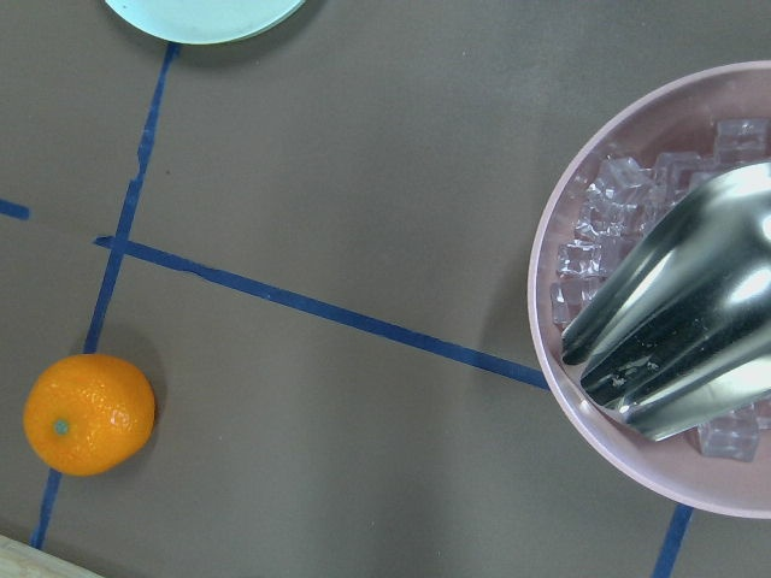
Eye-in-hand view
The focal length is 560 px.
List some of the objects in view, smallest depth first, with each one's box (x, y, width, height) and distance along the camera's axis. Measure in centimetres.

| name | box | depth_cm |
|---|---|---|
| pink bowl | [528, 61, 243, 457] | 27.7 |
| clear ice cube | [698, 406, 62, 56] | 28.8 |
| clear ice cube | [714, 118, 55, 47] | 28.9 |
| clear ice cube | [598, 157, 55, 48] | 30.1 |
| clear ice cube | [653, 152, 51, 49] | 30.6 |
| clear ice cube | [577, 193, 65, 48] | 31.0 |
| clear ice cube | [598, 234, 39, 43] | 31.1 |
| clear ice cube | [551, 277, 49, 49] | 31.3 |
| clear ice cube | [558, 240, 41, 36] | 31.4 |
| orange tangerine | [23, 354, 132, 122] | 34.1 |

